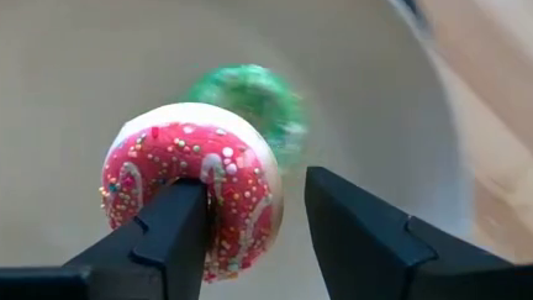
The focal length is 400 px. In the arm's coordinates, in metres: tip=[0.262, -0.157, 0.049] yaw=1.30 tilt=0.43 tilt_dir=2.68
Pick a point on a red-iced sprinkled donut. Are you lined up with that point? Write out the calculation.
Red-iced sprinkled donut: pixel (193, 157)
Spot straight below the gripper: (263, 181)
Gap right in the picture ≈ -0.020 m
Gap up in the picture ≈ 0.007 m
Picture right, in the arm's axes = (cos(yaw), sin(yaw)) = (cos(1.30), sin(1.30)) = (0.267, 0.964)
Picture up, in the arm's axes = (-sin(yaw), cos(yaw)) = (-0.964, 0.267)
Move = gap right * picture right + gap up * picture up = -0.020 * (0.267, 0.964) + 0.007 * (-0.964, 0.267) = (-0.012, -0.017) m
New position = tip + move = (0.262, -0.157) + (-0.012, -0.017) = (0.250, -0.174) m
Distance to move = sqrt((-0.012)^2 + (-0.017)^2) = 0.021 m
Lined up (within 0.02 m)? 0.021 >= 0.02, so no
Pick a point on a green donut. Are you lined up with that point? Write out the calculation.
Green donut: pixel (248, 93)
Spot straight below the gripper: (263, 181)
Gap right in the picture ≈ 0.000 m
Gap up in the picture ≈ 0.028 m
Picture right, in the arm's axes = (cos(yaw), sin(yaw)) = (cos(1.30), sin(1.30)) = (0.267, 0.964)
Picture up, in the arm's axes = (-sin(yaw), cos(yaw)) = (-0.964, 0.267)
Move = gap right * picture right + gap up * picture up = 0.000 * (0.267, 0.964) + 0.028 * (-0.964, 0.267) = (-0.027, 0.007) m
New position = tip + move = (0.262, -0.157) + (-0.027, 0.007) = (0.235, -0.150) m
Distance to move = sqrt((-0.027)^2 + 0.007^2) = 0.028 m
Lined up (within 0.02 m)? 0.028 >= 0.02, so no
